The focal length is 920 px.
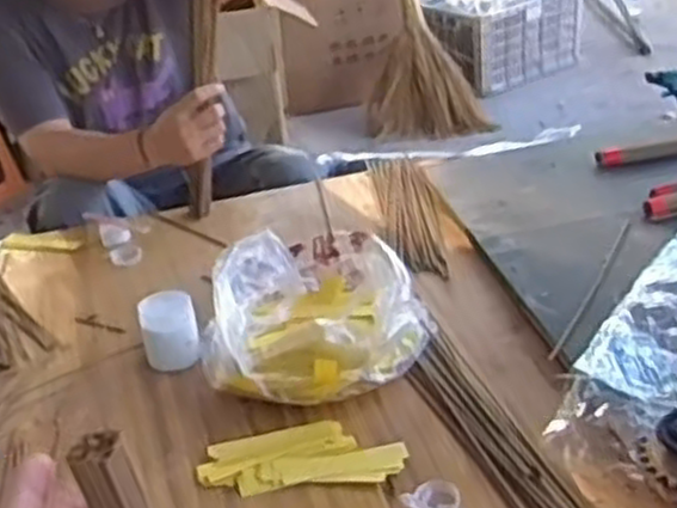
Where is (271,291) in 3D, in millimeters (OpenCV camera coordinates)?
(-71, 40, 984)

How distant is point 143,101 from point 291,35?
1.246 metres

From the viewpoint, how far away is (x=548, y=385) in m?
0.857

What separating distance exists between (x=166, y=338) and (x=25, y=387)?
14.8cm

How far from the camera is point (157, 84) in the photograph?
4.639 feet

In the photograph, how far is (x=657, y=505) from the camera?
0.717m

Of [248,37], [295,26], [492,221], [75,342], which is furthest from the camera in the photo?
[295,26]

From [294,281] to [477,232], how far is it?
244 mm

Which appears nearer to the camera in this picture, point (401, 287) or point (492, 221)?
point (401, 287)

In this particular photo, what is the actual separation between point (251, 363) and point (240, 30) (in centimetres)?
131.7

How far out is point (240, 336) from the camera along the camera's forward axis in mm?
890

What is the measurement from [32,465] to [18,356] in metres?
0.628

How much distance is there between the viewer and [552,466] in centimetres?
76.8

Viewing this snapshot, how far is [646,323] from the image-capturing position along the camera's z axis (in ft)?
2.853

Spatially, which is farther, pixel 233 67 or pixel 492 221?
pixel 233 67

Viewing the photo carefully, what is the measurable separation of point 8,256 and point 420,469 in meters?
0.666

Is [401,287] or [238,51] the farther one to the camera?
[238,51]

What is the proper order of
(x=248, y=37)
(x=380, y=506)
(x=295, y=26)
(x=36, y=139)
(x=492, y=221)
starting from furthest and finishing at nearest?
(x=295, y=26)
(x=248, y=37)
(x=36, y=139)
(x=492, y=221)
(x=380, y=506)

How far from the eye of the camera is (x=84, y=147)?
125.4cm

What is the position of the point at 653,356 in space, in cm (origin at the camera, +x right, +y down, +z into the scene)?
(29.1, 9.5, 83.6)

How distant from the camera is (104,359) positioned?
0.972 m

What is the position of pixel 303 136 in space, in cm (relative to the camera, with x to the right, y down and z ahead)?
(-9.1, -31.1, 246.0)

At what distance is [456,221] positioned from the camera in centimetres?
113.2
